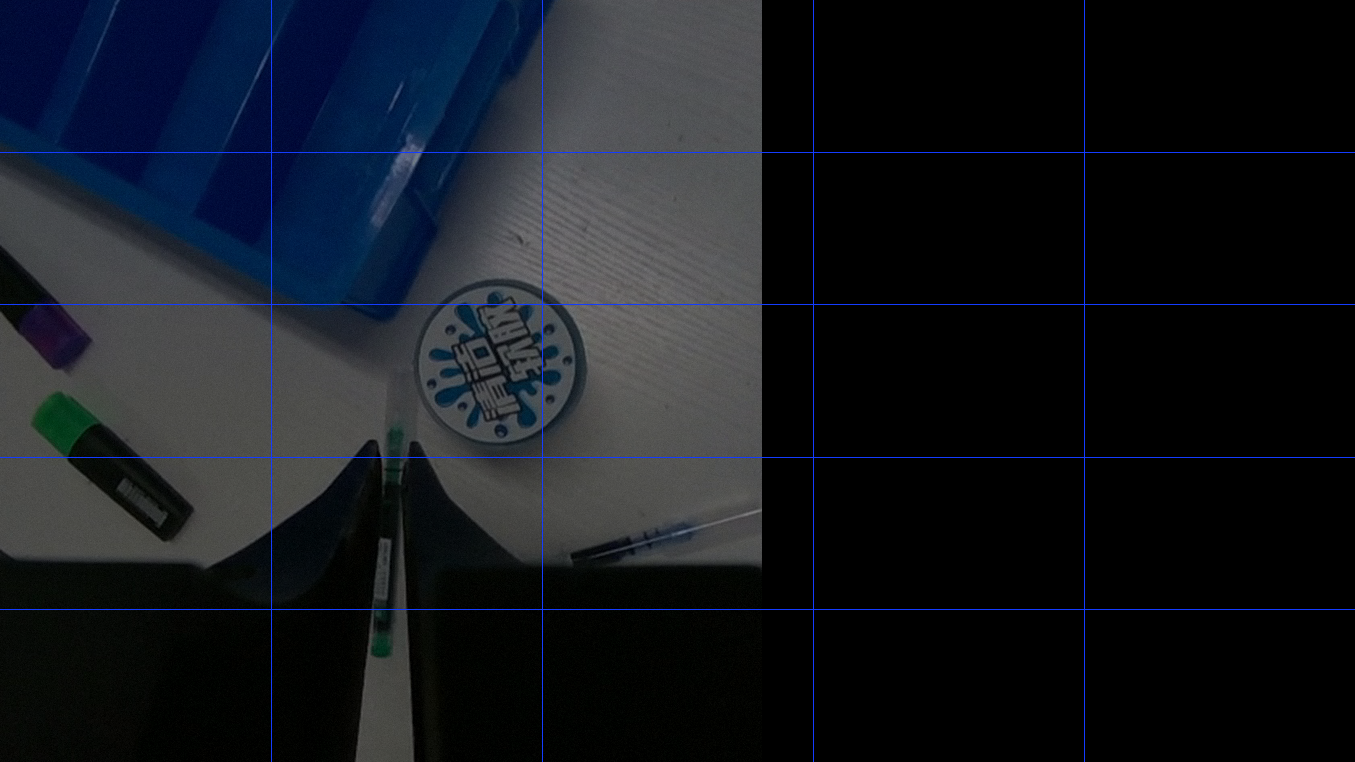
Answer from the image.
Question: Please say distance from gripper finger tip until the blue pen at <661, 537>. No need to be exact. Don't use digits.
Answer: eighteen centimetres

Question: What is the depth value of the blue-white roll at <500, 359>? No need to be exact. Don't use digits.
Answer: twenty-three centimetres

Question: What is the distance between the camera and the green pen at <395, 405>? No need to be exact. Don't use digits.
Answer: thirty-one centimetres

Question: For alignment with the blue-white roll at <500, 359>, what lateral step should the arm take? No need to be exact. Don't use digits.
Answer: four centimetres right

